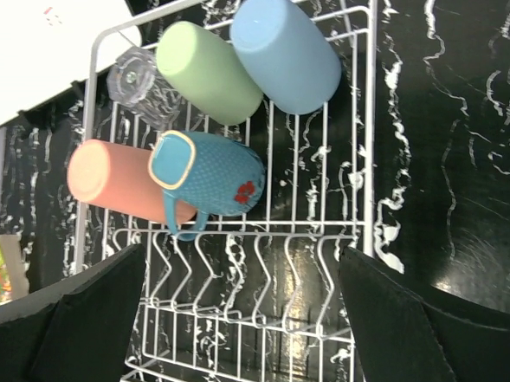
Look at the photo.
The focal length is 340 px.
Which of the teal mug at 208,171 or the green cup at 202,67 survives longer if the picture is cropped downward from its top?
the teal mug
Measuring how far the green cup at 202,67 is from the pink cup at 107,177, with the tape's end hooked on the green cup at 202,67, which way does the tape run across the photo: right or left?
left
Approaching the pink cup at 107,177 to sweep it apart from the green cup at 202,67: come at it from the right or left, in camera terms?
right
